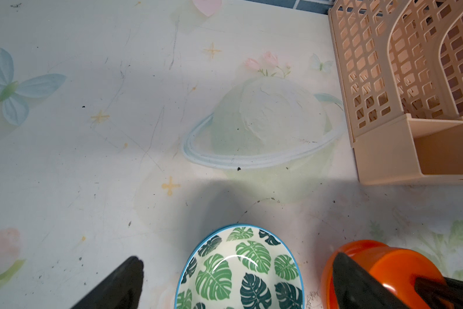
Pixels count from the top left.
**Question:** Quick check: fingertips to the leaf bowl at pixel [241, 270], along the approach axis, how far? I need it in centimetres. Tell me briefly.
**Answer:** The leaf bowl at pixel [241, 270] is 7.9 centimeters ahead.

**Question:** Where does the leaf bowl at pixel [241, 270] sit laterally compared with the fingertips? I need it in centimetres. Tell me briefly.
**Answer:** Around 0.5 centimeters right.

